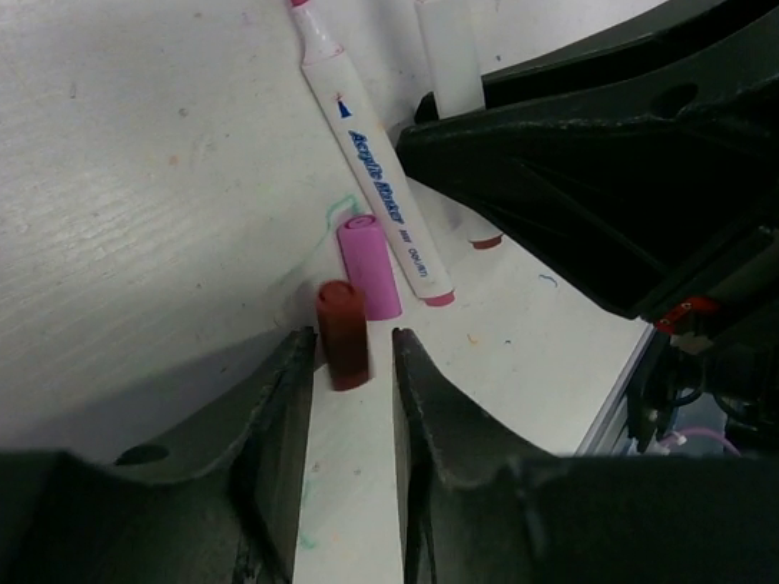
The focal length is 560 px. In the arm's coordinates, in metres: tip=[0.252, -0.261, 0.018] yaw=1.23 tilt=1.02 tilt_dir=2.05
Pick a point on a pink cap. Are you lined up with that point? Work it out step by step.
Pink cap: at (361, 236)
Going straight down, the gripper lands at: (347, 332)
Gap right in the image ~ 0.008 m
Gap up in the image ~ 0.025 m
Image right, in the arm's axes = (cos(yaw), sin(yaw)) = (cos(1.23), sin(1.23)) = (0.334, 0.942)
Image up, in the arm's axes = (-sin(yaw), cos(yaw)) = (-0.942, 0.334)
Move = gap right * image right + gap up * image up = 0.008 * (0.334, 0.942) + 0.025 * (-0.942, 0.334) = (-0.021, 0.016) m
Target = tip + move = (0.252, -0.261) + (-0.021, 0.016) = (0.231, -0.245) m
Length of the move = sqrt((-0.021)**2 + 0.016**2) = 0.026 m
Lined up (within 0.02 m)? 0.026 >= 0.02, so no
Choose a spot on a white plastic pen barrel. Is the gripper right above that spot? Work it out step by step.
White plastic pen barrel: at (330, 72)
Going straight down, the gripper lands at: (347, 332)
Gap right in the image ~ -0.005 m
Gap up in the image ~ 0.067 m
Image right, in the arm's axes = (cos(yaw), sin(yaw)) = (cos(1.23), sin(1.23)) = (0.334, 0.942)
Image up, in the arm's axes = (-sin(yaw), cos(yaw)) = (-0.942, 0.334)
Move = gap right * image right + gap up * image up = -0.005 * (0.334, 0.942) + 0.067 * (-0.942, 0.334) = (-0.065, 0.018) m
Target = tip + move = (0.252, -0.261) + (-0.065, 0.018) = (0.187, -0.243) m
Length of the move = sqrt((-0.065)**2 + 0.018**2) = 0.067 m
Lined up (within 0.02 m)? 0.067 >= 0.02, so no
